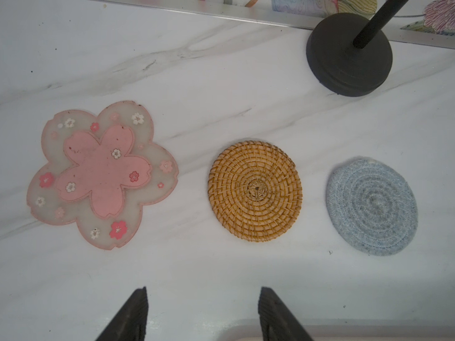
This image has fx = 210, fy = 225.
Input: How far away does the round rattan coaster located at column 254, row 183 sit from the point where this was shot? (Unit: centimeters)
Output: 23.7 cm
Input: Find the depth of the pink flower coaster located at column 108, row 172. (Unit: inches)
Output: 9.0 in
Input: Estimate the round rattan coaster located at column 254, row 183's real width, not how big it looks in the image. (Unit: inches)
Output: 4.2 in
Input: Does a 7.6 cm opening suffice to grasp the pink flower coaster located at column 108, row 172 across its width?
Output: no
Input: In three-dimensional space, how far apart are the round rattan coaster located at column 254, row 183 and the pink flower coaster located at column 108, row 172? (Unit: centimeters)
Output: 16.1 cm
